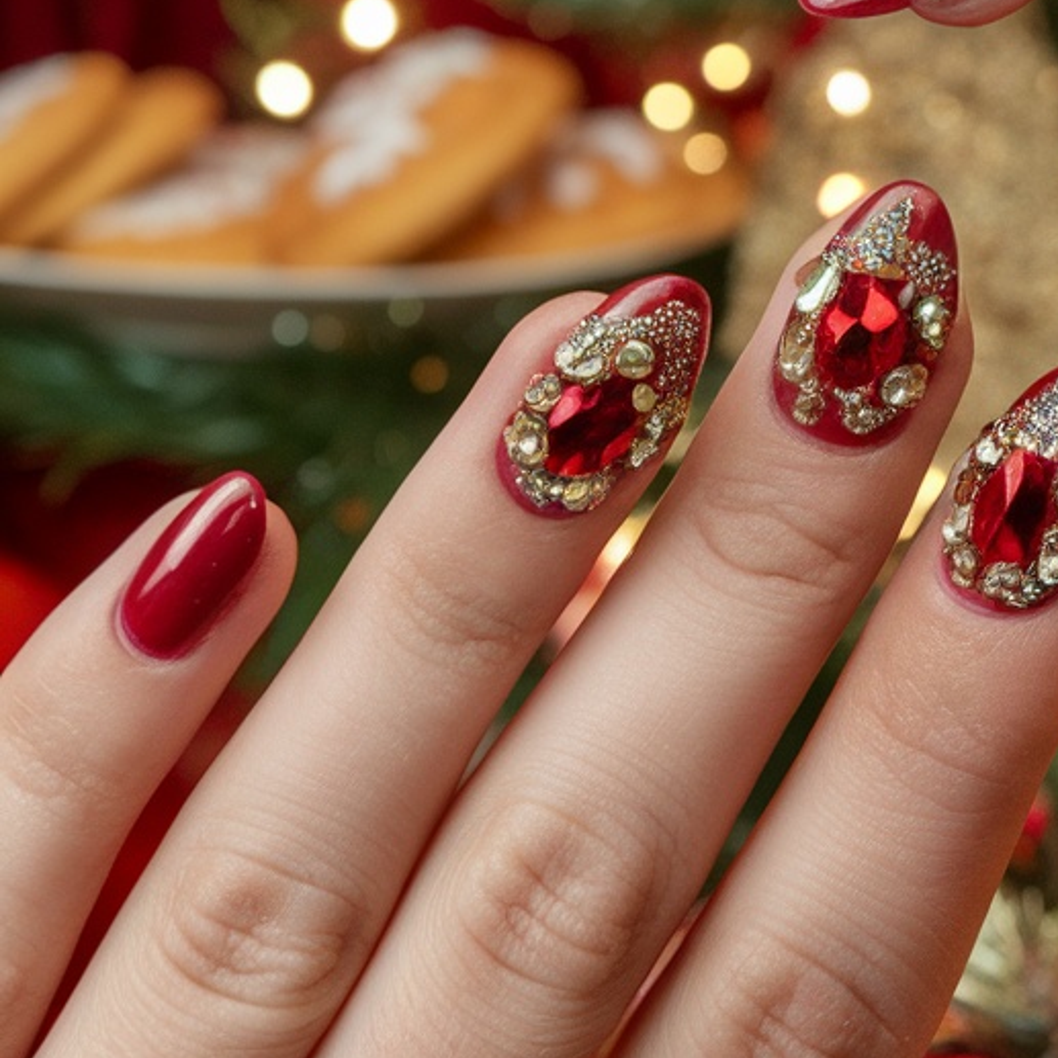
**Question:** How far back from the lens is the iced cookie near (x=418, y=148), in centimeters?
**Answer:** 53.2

